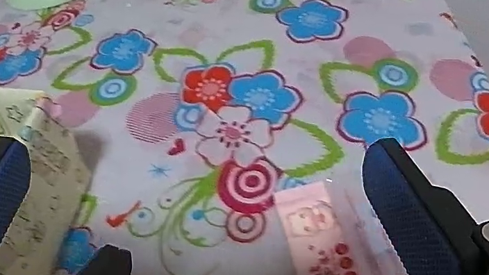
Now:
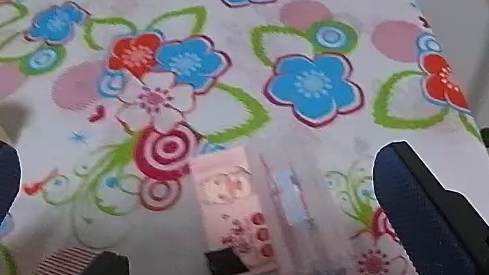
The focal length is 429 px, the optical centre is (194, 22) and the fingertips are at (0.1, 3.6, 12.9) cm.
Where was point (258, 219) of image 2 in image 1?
[341, 249]
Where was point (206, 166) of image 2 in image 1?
[290, 200]
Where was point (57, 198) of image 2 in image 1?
[143, 230]
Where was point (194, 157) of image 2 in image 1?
[276, 192]
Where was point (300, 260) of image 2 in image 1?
out of view
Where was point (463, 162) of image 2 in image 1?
out of view
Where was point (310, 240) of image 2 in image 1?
[389, 267]
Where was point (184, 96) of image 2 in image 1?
[261, 131]
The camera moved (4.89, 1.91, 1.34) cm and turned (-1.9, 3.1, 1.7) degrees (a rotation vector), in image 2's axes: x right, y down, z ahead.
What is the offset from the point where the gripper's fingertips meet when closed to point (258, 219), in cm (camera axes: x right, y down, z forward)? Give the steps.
In image 1: (341, 249)
Lens distortion: too large to triangulate
Depth ≈ 23.7 cm
Right of the camera ≈ 3.9 cm
Down from the camera ≈ 11.9 cm
From the fingertips = (right, down, depth) - fingertips = (3.9, 11.9, 23.7) - (0.1, 3.6, 12.9) = (3.8, 8.3, 10.8) cm
Would closing now pinch that exact spot? no
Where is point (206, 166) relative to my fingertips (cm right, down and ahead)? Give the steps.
In image 1: (290, 200)
Lens distortion: too large to triangulate
Depth ≈ 27.8 cm
Right of the camera ≈ 0.8 cm
Down from the camera ≈ 9.7 cm
From the fingertips = (right, down, depth) - fingertips = (0.8, 9.7, 27.8) - (0.1, 3.6, 12.9) = (0.7, 6.1, 14.9) cm
Would closing now pinch that exact spot? no
